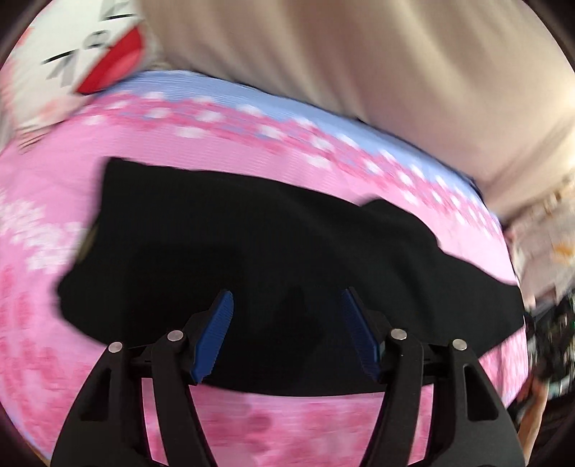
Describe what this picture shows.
A black cloth or garment lies on a pink and white patterned fabric, with two black gripper fingers with blue inner edges in the foreground and pale beige fabric behind.
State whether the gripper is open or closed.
The gripper is open.
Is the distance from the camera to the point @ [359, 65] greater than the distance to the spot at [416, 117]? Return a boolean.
false
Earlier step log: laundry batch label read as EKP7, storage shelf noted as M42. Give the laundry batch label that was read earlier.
The label was EKP7.
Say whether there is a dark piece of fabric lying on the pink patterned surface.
Yes, a dark piece of fabric is lying on it.
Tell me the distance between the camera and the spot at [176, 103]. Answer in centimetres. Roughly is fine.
approx. 30cm
